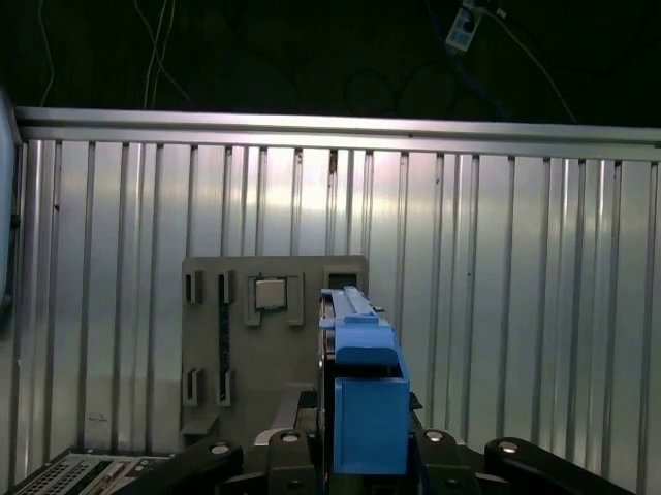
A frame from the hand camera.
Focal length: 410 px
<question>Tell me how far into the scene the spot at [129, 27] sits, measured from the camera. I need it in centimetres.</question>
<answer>131.4 cm or so.</answer>
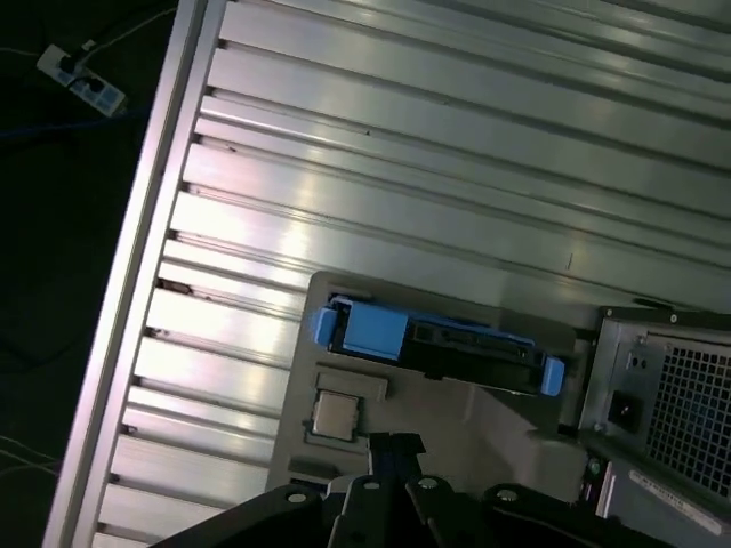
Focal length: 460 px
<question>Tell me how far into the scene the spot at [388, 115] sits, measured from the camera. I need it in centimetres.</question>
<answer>37.0 cm or so.</answer>
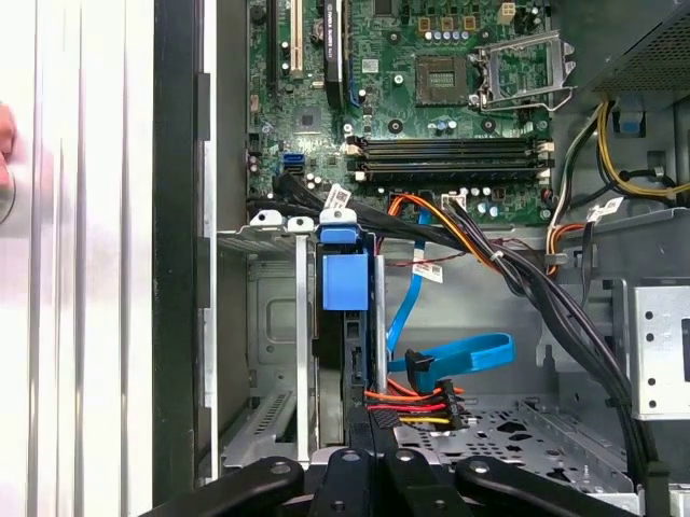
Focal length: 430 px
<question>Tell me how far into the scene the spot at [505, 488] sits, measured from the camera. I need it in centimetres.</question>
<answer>10.5 cm or so.</answer>
